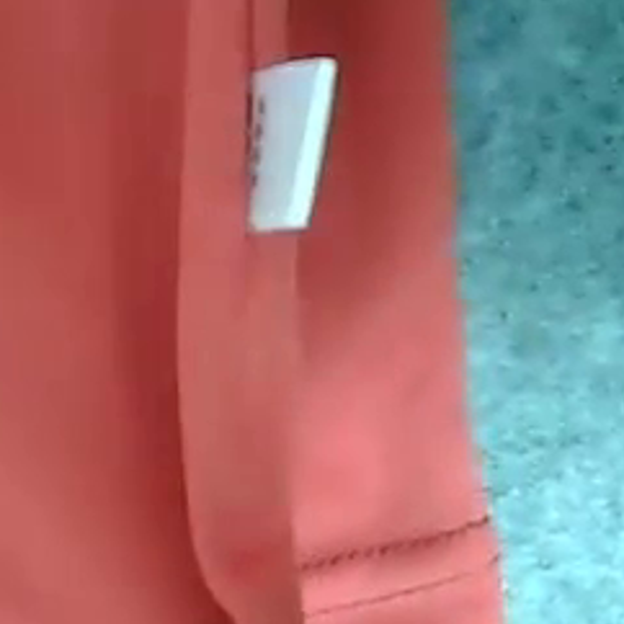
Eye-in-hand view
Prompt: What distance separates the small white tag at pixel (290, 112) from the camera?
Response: About 12.0 cm.

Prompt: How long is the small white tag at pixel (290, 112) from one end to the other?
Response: Looks like 1.7 cm.

